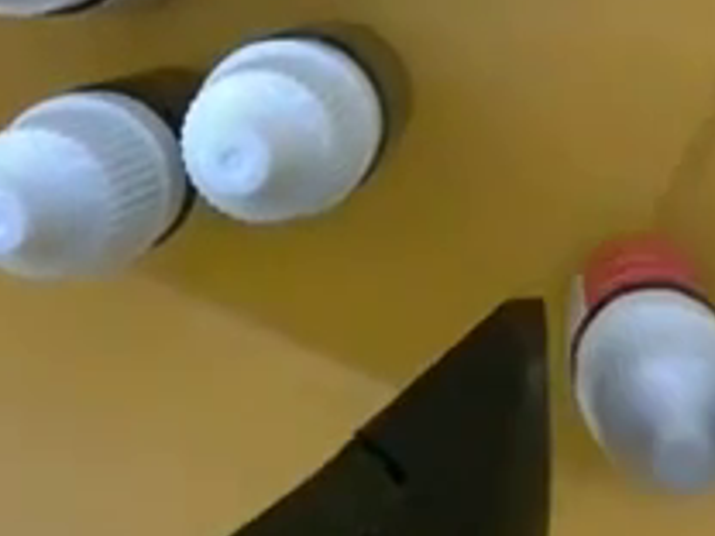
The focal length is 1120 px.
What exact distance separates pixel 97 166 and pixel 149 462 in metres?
0.064

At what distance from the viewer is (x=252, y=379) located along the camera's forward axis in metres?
0.156

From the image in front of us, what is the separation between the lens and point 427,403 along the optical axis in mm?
83

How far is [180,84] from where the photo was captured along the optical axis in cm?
14.1

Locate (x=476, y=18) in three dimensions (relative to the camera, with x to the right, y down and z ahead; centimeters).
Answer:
(1.5, -3.2, 13.9)

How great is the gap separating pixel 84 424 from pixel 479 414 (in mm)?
92

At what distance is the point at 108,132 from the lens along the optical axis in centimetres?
11.1

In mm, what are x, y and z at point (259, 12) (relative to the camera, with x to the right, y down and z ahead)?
(-12, -32, 143)

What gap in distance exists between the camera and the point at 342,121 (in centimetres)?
11.0

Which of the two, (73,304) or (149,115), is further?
(73,304)

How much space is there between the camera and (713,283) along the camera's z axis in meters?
0.143

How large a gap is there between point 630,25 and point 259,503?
81 millimetres

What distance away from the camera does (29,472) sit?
163mm

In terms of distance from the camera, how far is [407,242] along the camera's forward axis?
0.148 m

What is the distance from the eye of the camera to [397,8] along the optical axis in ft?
0.461

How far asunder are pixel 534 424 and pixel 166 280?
0.079m

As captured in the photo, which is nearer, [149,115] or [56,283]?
[149,115]

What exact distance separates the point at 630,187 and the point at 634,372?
1.91 inches

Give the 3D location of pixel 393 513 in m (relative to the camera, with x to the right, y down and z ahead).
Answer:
(0.002, 0.014, 0.067)
